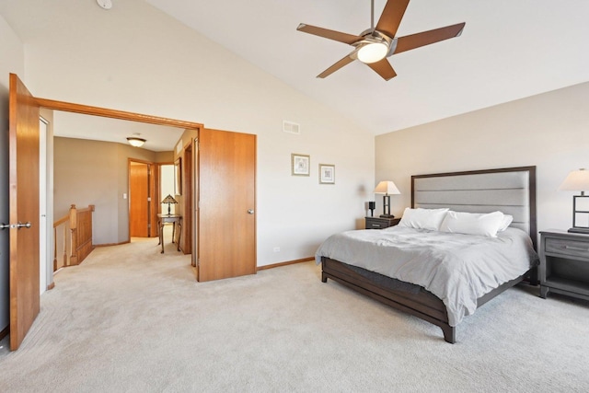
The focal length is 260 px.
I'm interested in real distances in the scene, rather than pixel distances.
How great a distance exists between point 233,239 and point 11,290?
222 cm

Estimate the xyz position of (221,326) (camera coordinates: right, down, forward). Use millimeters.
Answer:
(-673, 1193, 2389)

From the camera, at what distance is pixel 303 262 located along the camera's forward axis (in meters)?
4.54

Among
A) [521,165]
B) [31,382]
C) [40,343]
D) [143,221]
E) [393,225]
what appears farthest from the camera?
[143,221]

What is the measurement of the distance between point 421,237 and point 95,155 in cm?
698

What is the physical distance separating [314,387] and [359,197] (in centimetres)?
407

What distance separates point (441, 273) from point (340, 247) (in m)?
1.23

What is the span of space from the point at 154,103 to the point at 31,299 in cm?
237

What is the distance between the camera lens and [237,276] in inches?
151

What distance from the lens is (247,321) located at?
2.47 metres

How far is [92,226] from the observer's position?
588 cm

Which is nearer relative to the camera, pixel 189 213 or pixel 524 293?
pixel 524 293

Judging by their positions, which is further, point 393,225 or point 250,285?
point 393,225

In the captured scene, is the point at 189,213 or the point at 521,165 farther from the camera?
the point at 189,213

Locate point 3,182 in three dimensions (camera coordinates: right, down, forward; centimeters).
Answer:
(-244, -12, 218)

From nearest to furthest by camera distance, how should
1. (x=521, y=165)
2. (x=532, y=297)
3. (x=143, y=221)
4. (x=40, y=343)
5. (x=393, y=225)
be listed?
(x=40, y=343) → (x=532, y=297) → (x=521, y=165) → (x=393, y=225) → (x=143, y=221)

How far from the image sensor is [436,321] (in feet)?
7.20

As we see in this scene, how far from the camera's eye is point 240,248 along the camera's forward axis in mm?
3855

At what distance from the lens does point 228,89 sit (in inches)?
150

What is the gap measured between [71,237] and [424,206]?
611 centimetres

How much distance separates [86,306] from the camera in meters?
2.81

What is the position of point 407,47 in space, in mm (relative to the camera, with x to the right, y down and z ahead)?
(944, -1249, 2176)

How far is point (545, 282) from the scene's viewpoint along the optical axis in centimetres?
296
